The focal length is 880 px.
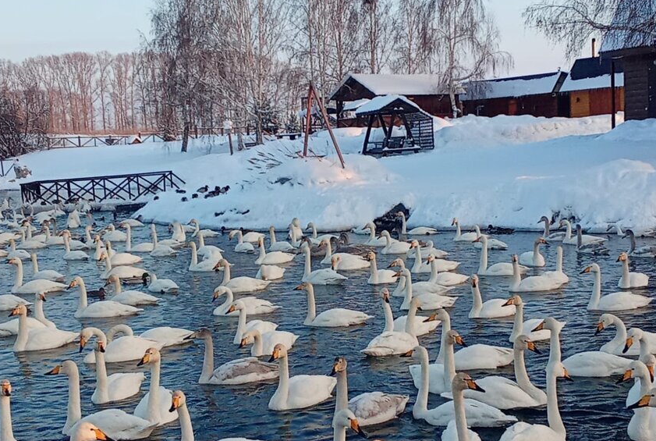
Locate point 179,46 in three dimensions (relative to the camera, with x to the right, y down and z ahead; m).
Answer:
(-7.96, -9.35, 47.81)

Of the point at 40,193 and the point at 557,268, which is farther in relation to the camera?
the point at 40,193

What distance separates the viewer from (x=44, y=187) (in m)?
39.8

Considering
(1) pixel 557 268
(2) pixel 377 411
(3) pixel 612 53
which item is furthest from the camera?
(3) pixel 612 53

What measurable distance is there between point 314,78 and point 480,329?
1424 inches

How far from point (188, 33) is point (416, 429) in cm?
4154

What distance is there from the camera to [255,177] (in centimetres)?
3194

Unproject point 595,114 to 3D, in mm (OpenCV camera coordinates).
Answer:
(15819, -6272, 52101)

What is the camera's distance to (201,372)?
34.7ft

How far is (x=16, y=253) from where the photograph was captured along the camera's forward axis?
2153 centimetres

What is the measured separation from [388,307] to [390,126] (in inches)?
1119

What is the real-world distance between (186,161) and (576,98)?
75.5 ft

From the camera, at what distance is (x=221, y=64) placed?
43453 millimetres

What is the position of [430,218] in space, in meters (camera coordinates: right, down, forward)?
(2.85, -0.07, 24.60)

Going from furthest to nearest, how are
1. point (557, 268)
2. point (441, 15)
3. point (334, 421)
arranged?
point (441, 15) > point (557, 268) > point (334, 421)

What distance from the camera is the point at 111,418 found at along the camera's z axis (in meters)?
8.51

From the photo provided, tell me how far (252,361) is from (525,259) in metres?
8.32

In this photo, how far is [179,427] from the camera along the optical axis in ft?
28.8

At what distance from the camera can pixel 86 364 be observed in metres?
11.3

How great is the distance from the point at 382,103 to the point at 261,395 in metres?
28.6

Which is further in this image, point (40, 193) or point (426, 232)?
point (40, 193)

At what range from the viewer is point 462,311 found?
43.7 ft

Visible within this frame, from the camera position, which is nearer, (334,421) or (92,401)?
(334,421)
